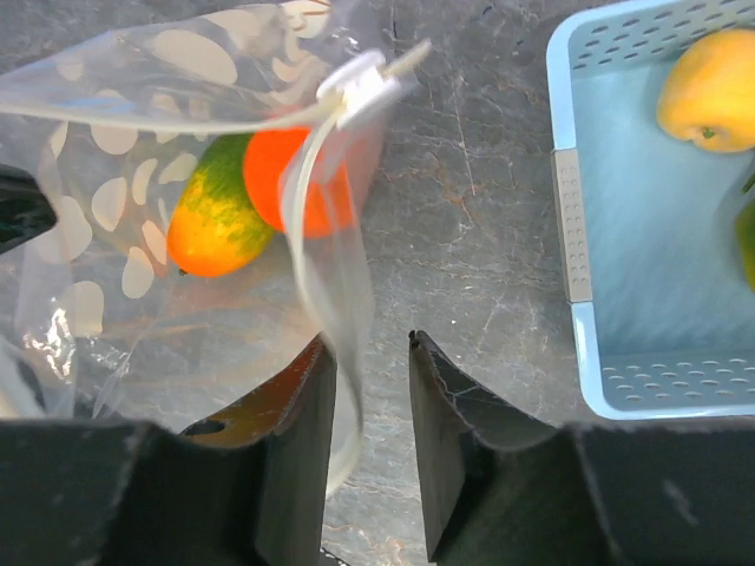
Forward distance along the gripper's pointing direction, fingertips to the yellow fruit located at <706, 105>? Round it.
In the pointing direction, the distance still to close between the jaws and the yellow fruit located at <706, 105> is 6 in.
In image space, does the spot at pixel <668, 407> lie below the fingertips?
Yes.
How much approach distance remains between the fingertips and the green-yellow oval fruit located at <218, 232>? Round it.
Along where the gripper points, the separation between its tips and the green-yellow oval fruit located at <218, 232> is 5 in.
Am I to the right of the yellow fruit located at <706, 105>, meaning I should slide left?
No
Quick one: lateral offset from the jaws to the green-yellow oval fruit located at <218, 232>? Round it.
In the left-right direction, the green-yellow oval fruit located at <218, 232> is displaced from the claw by 4 in left.
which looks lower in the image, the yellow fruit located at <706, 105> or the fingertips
In the image, the fingertips appear lower than the yellow fruit located at <706, 105>.
